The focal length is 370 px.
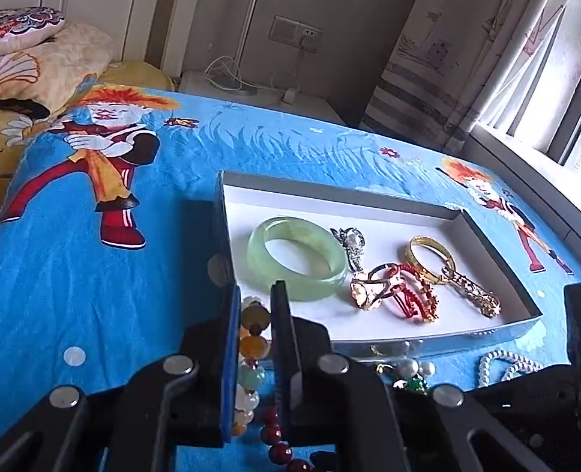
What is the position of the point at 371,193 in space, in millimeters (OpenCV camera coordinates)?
(82, -42, 367)

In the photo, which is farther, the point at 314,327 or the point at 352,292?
the point at 352,292

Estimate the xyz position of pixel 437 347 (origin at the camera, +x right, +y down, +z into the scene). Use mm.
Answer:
(109, 83, 249)

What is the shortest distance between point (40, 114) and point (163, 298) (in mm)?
694

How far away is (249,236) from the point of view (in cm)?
30.1

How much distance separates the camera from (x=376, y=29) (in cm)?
113.9

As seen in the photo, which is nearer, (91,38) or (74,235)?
(74,235)

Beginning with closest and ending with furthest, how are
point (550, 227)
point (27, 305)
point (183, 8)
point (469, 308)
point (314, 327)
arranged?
point (314, 327)
point (27, 305)
point (469, 308)
point (550, 227)
point (183, 8)

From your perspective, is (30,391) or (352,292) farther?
(352,292)

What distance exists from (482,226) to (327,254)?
0.31m

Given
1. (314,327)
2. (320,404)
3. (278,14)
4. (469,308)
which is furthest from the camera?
(278,14)

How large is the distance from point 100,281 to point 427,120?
0.99m

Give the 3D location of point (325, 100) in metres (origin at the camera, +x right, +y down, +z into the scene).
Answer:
(0.130, -0.484, 1.270)

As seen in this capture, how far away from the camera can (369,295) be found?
27.7 cm

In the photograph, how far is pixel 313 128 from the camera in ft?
1.82

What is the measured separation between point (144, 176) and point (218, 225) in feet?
0.33

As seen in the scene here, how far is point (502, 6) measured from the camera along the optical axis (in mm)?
712

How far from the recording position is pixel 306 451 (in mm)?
175

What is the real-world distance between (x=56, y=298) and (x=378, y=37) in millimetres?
1304

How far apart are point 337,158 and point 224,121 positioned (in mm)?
160

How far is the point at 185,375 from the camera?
77mm

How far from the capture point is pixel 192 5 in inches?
37.30

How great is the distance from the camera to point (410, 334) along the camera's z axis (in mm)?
271
